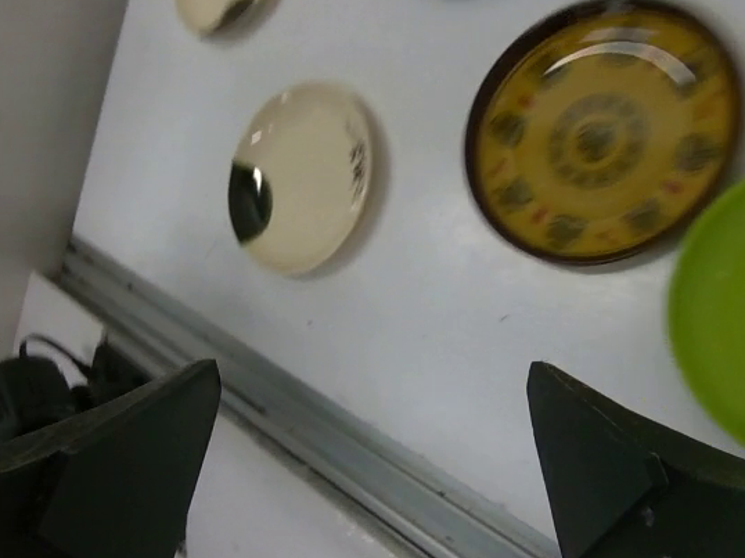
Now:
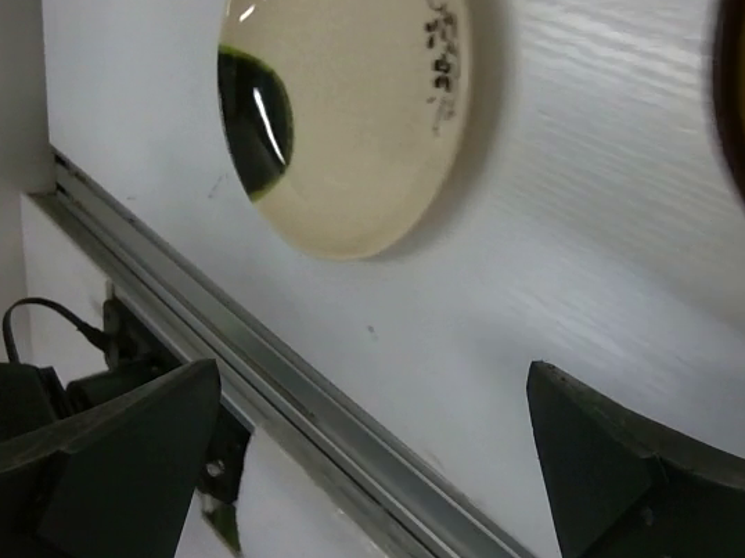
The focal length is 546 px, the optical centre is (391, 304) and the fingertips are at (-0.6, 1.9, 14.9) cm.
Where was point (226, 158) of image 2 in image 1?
[226, 225]
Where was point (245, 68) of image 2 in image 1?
[248, 171]
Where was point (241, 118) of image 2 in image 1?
[242, 198]
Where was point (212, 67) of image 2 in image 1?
[226, 171]
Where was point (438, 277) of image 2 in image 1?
[350, 282]
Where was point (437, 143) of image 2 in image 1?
[352, 207]
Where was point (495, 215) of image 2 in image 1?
[381, 246]
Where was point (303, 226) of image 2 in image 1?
[274, 259]
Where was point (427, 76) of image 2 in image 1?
[349, 176]
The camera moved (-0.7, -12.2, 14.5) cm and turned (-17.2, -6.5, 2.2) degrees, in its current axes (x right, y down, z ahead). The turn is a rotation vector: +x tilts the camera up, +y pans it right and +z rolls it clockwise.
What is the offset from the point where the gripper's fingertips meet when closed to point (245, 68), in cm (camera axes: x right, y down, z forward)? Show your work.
In image 1: (248, 171)
Lens distortion: small
With the camera's turn undone = (248, 171) rotated by (17.2, 6.5, -2.2) degrees = (290, -11)
Shift in y = -11 - 68 = -79 px
Pixels from centre = -11 - 304 = -315 px
Depth = (focal length * move down - pixels from centre * move ahead) / shift = (546 * (-12.2) - (-315) * 14.5) / (-79) = (-6661.2 - (-4567.5)) / (-79) = -2093.7 / (-79) = 26.5 cm
Right of the camera ≈ -7.2 cm
Down from the camera ≈ -11.6 cm
From the fingertips = (right, down, depth) - fingertips = (-7.2, -11.6, 26.5) - (-0.6, 1.9, 14.9) = (-6.6, -13.5, 11.6) cm
Would the fingertips close on that exact spot? no
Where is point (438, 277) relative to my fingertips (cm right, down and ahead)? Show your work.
In image 1: (350, 282)
Lens distortion: small
With the camera's turn undone = (350, 282) rotated by (17.2, 6.5, -2.2) degrees = (408, 111)
Shift in y = 111 - 277 = -166 px
Pixels from centre = 111 - 304 = -193 px
Depth = (focal length * move down - pixels from centre * move ahead) / shift = (546 * (-12.2) - (-193) * 14.5) / (-166) = (-6661.2 - (-2798.5)) / (-166) = -3862.7 / (-166) = 23.3 cm
Right of the camera = (x - centre x) * depth / focal length = (438 - 391) * 23.3 / 546 = 2.0 cm
Down from the camera = (y - centre y) * depth / focal length = (277 - 304) * 23.3 / 546 = -1.2 cm
From the fingertips = (right, down, depth) - fingertips = (2.0, -1.2, 23.3) - (-0.6, 1.9, 14.9) = (2.6, -3.1, 8.4) cm
Would the fingertips close on that exact spot? no
